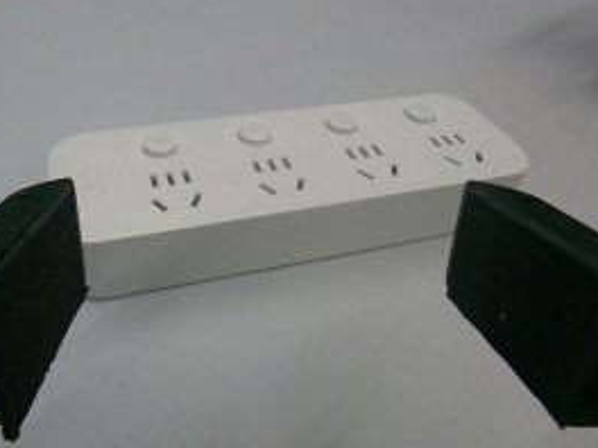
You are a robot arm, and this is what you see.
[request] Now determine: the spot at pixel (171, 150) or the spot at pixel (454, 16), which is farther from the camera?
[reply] The spot at pixel (454, 16)
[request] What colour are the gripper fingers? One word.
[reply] Black
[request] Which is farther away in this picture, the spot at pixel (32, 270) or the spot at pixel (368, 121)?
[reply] The spot at pixel (368, 121)
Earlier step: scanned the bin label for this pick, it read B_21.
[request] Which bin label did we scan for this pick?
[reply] Bin label B_21
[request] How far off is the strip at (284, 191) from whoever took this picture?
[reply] About 0.193 metres
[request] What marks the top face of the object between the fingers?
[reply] It has groups of narrow dark slots, each with a raised round button behind it.
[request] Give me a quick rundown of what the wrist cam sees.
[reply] A power strip with a row of outlets and round buttons is lying on a plain, pale surface. The two dark gripper fingers are visible at the left and right edges, open and not holding anything.
